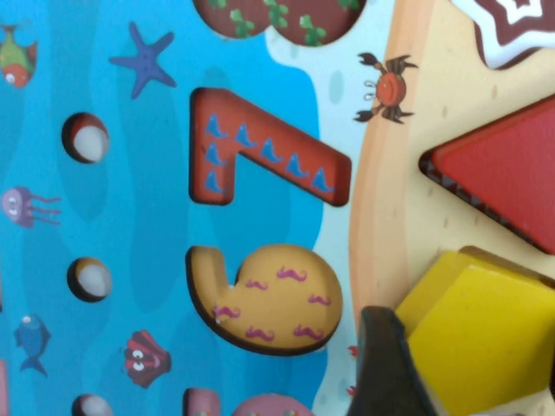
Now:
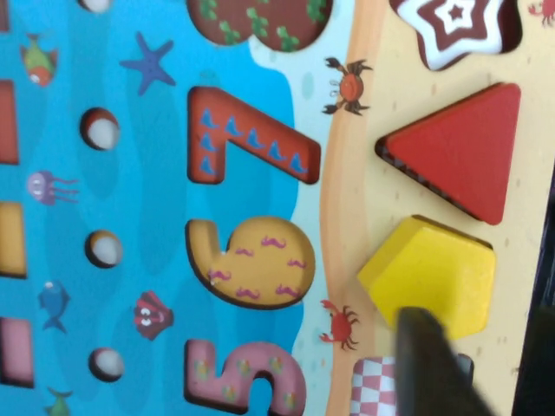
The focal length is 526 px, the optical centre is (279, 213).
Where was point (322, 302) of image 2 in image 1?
[349, 348]
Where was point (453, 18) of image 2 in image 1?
[519, 5]
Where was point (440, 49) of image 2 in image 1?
[501, 43]
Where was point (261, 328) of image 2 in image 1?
[275, 377]
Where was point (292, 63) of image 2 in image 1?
[318, 60]
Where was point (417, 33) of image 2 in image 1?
[473, 23]
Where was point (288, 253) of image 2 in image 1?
[309, 287]
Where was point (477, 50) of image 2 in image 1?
[548, 45]
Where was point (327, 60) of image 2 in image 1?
[361, 56]
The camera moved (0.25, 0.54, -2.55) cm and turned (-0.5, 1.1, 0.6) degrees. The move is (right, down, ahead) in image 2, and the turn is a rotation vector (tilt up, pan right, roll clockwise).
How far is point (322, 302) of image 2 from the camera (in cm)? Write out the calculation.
Match in image 1: (349, 348)
Lens distortion: small
Without the rotation = (349, 348) rotated by (0.5, -1.1, -0.6) degrees = (340, 342)
Parallax in y = 342 - 302 = 40 px
Pixels from centre = 342 - 213 = 129 px
Depth = (focal length * move down - pixels from centre * move ahead) / parallax = (526 * 0.54 - 129 * (-2.55)) / 40 = (284.04 - (-328.95)) / 40 = 612.99 / 40 = 15.3 cm
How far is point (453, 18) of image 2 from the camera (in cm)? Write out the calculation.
Match in image 1: (519, 5)
Lens distortion: small
Without the rotation = (519, 5) rotated by (0.5, -1.1, -0.6) degrees = (506, -1)
Parallax in x = 506 - 453 = 53 px
Pixels from centre = 506 - 279 = 227 px
Depth = (focal length * move right - pixels from centre * move ahead) / parallax = (526 * 0.25 - 227 * (-2.55)) / 53 = (131.5 - (-578.85)) / 53 = 710.35 / 53 = 13.4 cm
